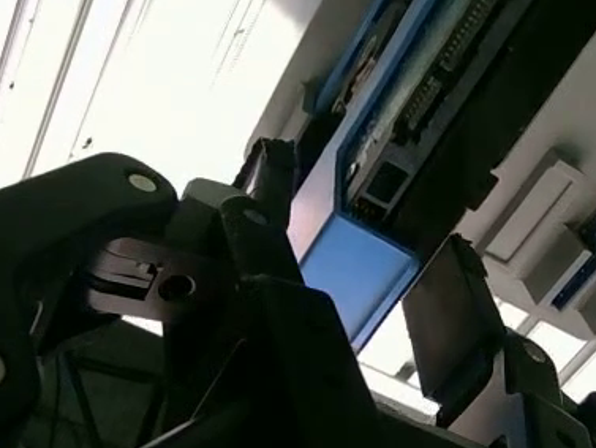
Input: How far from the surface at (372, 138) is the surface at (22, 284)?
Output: around 8.0cm
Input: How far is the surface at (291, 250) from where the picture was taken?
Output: around 10.7cm
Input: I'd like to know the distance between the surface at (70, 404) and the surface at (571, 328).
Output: around 123.8cm
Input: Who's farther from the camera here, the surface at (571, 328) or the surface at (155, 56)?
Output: the surface at (571, 328)
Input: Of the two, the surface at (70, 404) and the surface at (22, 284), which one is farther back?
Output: the surface at (70, 404)
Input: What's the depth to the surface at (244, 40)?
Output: around 27.0cm
